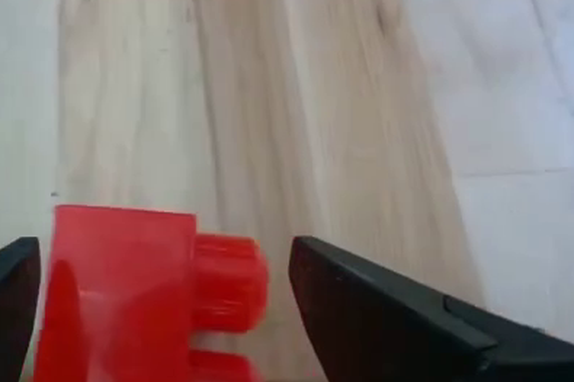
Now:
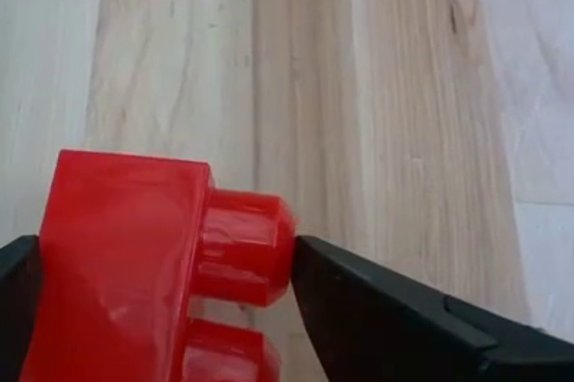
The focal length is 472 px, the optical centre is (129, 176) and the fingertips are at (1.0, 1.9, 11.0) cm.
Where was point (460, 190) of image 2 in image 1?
[404, 173]
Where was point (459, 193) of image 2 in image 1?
[403, 176]
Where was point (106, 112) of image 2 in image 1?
[76, 142]
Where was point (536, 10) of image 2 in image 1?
[452, 4]
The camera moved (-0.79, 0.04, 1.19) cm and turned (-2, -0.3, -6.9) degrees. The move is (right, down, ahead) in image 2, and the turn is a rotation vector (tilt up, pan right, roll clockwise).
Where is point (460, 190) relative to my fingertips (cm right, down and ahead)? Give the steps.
Same point in image 1: (404, 173)
Lens distortion: small
Corrected for the turn = (404, 173) rotated by (2, 0.3, 6.9) degrees = (407, 190)
Parallax in x = 407 - 460 = -53 px
Pixels from centre = 407 - 129 = 278 px
Depth = (focal length * move right - pixels from centre * move ahead) / parallax = (472 * (-0.79) - 278 * 1.19) / (-53) = (-372.88 - 330.82) / (-53) = -703.7 / (-53) = 13.3 cm
Right of the camera ~ 9.5 cm
Down from the camera ~ 0.4 cm
From the fingertips = (right, down, depth) - fingertips = (9.5, 0.4, 13.3) - (1.0, 1.9, 11.0) = (8.5, -1.5, 2.3) cm
Would closing now pinch that exact spot? no
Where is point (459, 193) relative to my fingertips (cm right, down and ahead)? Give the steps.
Same point in image 1: (403, 176)
Lens distortion: small
Corrected for the turn = (403, 176) rotated by (2, 0.3, 6.9) degrees = (405, 193)
Parallax in x = 405 - 459 = -54 px
Pixels from centre = 405 - 129 = 276 px
Depth = (focal length * move right - pixels from centre * move ahead) / parallax = (472 * (-0.79) - 276 * 1.19) / (-54) = (-372.88 - 328.44) / (-54) = -701.32 / (-54) = 13.0 cm
Right of the camera = (x - centre x) * depth / focal length = (459 - 129) * 13.0 / 472 = 9.1 cm
Down from the camera = (y - centre y) * depth / focal length = (193 - 176) * 13.0 / 472 = 0.5 cm
From the fingertips = (right, down, depth) - fingertips = (9.1, 0.5, 13.0) - (1.0, 1.9, 11.0) = (8.1, -1.4, 2.0) cm
Would closing now pinch that exact spot? no
